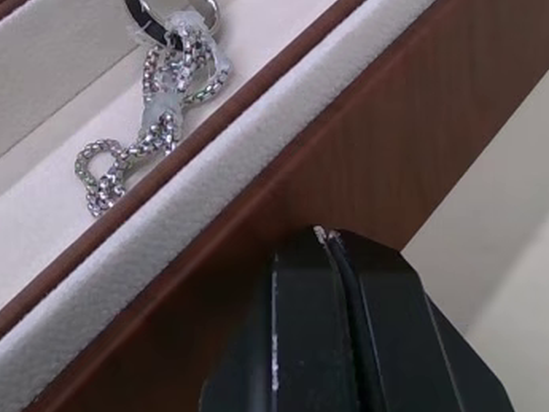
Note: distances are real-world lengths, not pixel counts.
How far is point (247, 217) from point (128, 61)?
75 mm

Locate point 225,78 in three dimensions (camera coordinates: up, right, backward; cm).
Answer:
(2.8, -1.1, -13.7)

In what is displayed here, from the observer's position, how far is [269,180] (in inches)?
3.47

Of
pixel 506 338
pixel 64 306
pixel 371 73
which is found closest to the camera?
pixel 64 306

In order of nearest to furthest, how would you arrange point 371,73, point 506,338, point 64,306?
1. point 64,306
2. point 371,73
3. point 506,338

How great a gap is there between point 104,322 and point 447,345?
42 millimetres

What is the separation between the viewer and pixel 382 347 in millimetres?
65

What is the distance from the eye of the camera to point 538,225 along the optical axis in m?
0.134

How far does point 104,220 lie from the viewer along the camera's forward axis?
0.263 ft

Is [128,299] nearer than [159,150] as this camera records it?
Yes

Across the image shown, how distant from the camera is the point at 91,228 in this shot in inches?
3.14

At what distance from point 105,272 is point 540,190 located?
0.102 metres

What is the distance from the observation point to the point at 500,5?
0.117 meters

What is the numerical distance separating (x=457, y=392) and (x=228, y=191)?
4.0 cm

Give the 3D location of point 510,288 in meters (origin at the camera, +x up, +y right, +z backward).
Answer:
(-0.017, 0.048, -0.128)

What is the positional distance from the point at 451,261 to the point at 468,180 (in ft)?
0.072

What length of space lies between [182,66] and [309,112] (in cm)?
5.4

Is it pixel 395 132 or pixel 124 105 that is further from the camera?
pixel 124 105

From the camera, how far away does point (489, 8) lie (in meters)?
0.114

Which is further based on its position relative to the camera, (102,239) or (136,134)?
(136,134)

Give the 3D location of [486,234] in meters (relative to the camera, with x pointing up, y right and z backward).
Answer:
(-0.006, 0.046, -0.136)

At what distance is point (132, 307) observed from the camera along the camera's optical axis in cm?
8.0

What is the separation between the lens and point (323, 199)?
9.9 centimetres
